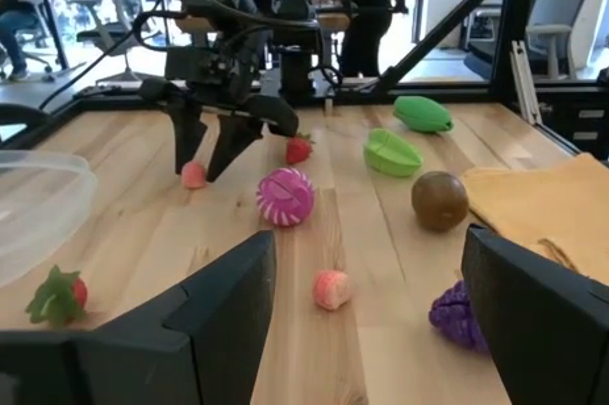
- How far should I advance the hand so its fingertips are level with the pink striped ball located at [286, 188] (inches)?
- The pink striped ball located at [286, 188] is 10.5 in ahead.
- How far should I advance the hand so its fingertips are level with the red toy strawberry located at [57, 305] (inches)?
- The red toy strawberry located at [57, 305] is 5.6 in ahead.
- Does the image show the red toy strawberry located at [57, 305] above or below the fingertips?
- In the image, the red toy strawberry located at [57, 305] is below the fingertips.
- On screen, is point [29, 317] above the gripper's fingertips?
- No.
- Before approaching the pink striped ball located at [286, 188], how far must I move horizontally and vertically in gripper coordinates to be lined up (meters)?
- The sideways and vertical offset from the gripper's axis to the pink striped ball located at [286, 188] is 0.048 m left and 0.092 m down.
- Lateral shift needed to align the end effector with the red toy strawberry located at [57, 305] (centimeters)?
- From here, 19.4 cm left.
